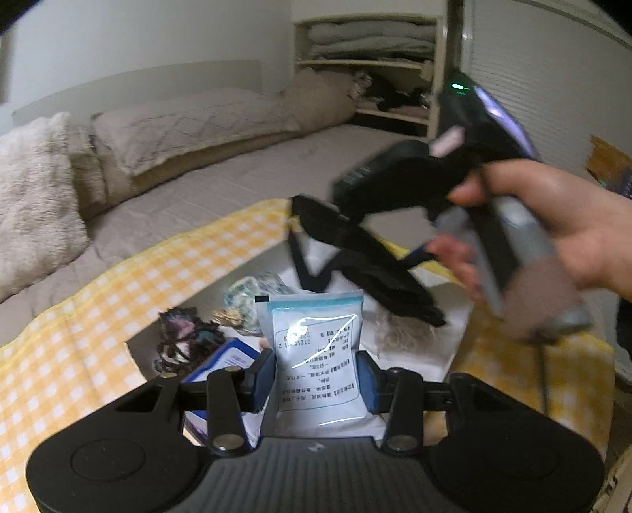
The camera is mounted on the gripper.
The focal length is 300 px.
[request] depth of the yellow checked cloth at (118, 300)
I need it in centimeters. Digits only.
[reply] 37.6
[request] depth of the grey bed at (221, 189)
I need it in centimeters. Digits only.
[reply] 70.3
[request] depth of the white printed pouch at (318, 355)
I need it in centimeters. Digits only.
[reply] 14.2
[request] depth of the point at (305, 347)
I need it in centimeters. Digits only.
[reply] 14.3
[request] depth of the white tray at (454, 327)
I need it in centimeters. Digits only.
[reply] 34.4
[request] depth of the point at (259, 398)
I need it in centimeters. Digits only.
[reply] 10.3
